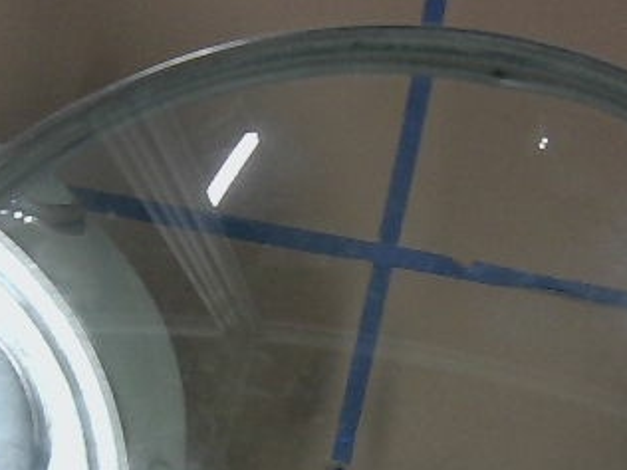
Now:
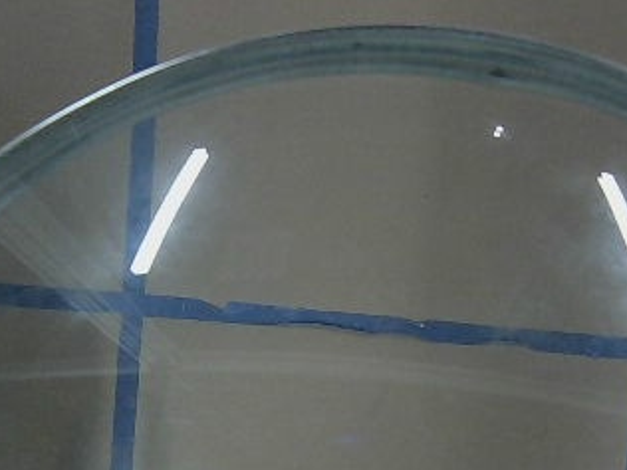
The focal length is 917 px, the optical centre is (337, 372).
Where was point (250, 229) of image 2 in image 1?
[494, 195]
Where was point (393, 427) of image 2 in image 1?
[601, 392]
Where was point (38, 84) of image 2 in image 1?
hidden
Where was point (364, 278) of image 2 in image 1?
[592, 251]
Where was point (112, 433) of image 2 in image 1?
[338, 374]
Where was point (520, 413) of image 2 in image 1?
out of view
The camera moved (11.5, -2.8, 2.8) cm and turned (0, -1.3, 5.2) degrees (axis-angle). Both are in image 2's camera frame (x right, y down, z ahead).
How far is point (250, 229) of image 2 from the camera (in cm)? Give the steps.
Match in image 1: (494, 195)
Lens distortion: small
Without the rotation = (494, 195) rotated by (0, 1.3, -5.2) degrees = (499, 180)
Parallax in x = 499 - 250 = 249 px
Pixels from centre = 499 - 337 = 162 px
Depth = (focal length * move right - pixels from centre * move ahead) / parallax = (917 * 11.5 - 162 * 2.8) / 249 = (10545.5 - 453.6) / 249 = 10091.9 / 249 = 40.5 cm
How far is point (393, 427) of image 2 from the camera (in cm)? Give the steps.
Match in image 1: (601, 392)
Lens distortion: small
Without the rotation = (601, 392) rotated by (0, 1.3, -5.2) degrees = (624, 367)
Parallax in x = 624 - 393 = 231 px
Pixels from centre = 624 - 337 = 287 px
Depth = (focal length * move right - pixels from centre * move ahead) / parallax = (917 * 11.5 - 287 * 2.8) / 231 = (10545.5 - 803.6) / 231 = 9741.9 / 231 = 42.2 cm
